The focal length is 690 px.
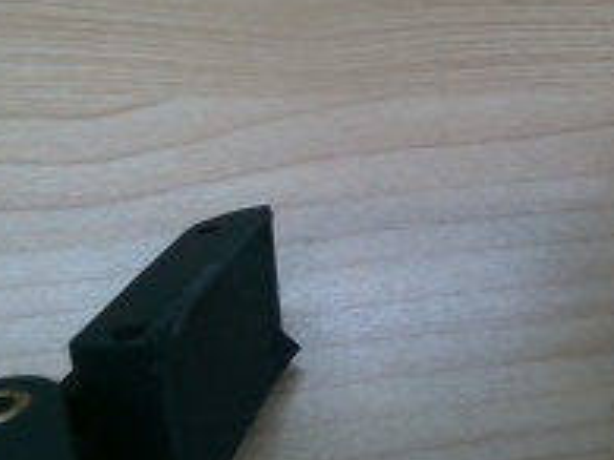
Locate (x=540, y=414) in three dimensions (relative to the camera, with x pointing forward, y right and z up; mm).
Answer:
(102, 36, -29)

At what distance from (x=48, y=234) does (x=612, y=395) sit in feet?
0.31

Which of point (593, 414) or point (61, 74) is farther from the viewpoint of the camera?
point (61, 74)

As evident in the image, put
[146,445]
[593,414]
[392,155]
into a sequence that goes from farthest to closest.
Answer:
[392,155] > [593,414] > [146,445]

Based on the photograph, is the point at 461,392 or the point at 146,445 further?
the point at 461,392

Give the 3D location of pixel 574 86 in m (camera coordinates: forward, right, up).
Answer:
(0.134, 0.055, 0.030)

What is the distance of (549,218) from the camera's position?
119 mm

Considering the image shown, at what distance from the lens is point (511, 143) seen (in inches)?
5.02

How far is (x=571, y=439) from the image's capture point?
0.329ft

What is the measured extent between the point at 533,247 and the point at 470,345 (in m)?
0.02

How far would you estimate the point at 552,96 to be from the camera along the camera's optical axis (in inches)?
5.24

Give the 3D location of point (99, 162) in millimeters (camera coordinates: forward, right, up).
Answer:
(127, -35, 12)

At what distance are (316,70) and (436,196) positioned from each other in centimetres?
3.6

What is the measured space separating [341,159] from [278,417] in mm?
47

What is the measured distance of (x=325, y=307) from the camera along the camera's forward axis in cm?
11.2

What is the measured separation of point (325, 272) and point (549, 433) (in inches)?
1.73

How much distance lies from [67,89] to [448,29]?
0.245 ft

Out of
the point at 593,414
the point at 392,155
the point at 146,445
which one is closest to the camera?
the point at 146,445

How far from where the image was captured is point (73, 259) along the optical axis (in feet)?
0.39

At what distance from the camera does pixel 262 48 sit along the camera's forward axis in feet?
0.46

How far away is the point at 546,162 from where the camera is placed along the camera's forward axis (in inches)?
4.93

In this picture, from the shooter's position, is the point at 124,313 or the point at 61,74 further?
the point at 61,74

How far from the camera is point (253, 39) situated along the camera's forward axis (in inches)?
5.54
